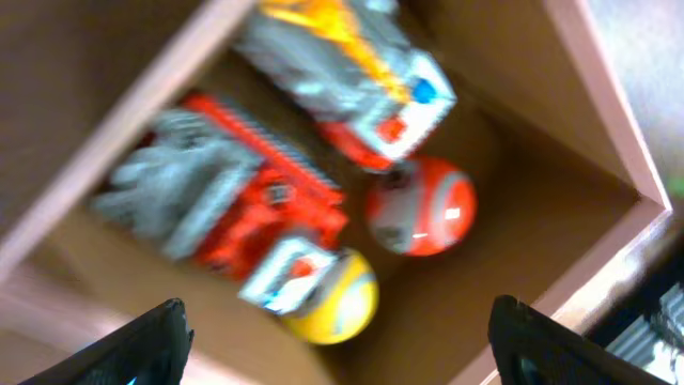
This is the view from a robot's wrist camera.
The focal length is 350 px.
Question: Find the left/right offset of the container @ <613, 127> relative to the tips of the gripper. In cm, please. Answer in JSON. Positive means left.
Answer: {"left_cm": -11}

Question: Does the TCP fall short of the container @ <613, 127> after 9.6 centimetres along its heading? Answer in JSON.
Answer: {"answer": false}

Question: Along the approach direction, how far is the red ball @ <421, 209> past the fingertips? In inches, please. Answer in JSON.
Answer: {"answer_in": 3}

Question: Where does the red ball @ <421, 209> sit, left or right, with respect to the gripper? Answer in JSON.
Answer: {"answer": "right"}

